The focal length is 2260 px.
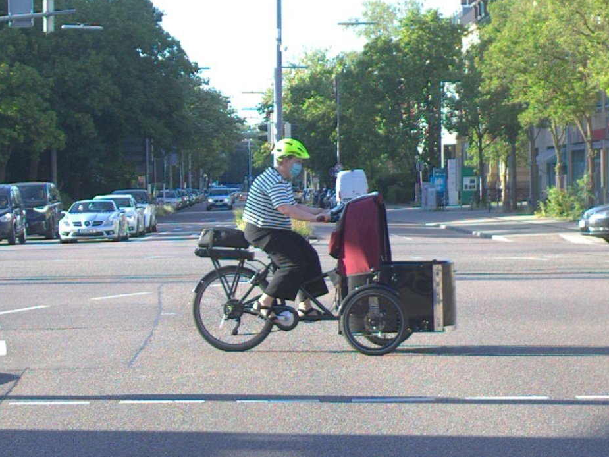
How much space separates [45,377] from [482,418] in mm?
3792

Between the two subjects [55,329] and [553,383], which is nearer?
[553,383]

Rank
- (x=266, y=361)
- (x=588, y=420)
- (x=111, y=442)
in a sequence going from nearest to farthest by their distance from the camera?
1. (x=111, y=442)
2. (x=588, y=420)
3. (x=266, y=361)

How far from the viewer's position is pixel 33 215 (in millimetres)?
65981

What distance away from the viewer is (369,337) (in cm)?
1719

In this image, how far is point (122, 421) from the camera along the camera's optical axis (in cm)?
1300

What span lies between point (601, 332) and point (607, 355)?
1.84 meters

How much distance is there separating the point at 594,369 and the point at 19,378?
4.00 m

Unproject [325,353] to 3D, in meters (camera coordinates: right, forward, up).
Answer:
(0.16, 16.98, -0.94)

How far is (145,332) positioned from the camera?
758 inches

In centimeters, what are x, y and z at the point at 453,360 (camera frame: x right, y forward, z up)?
(109, 1653, -96)

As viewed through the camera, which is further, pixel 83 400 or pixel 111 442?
pixel 83 400

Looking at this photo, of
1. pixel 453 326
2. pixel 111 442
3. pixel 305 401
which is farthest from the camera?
pixel 453 326

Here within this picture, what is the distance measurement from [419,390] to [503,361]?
6.09 feet

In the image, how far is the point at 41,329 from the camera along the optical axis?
65.9 feet

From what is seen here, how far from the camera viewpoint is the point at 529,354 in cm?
1684

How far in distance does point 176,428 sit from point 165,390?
6.85 ft

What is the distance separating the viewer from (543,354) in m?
16.8

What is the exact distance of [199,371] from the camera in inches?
632

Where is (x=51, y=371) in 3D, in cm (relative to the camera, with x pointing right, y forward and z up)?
(-181, 1617, -101)

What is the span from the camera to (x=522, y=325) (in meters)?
19.6

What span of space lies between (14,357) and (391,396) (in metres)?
4.30

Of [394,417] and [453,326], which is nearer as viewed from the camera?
[394,417]
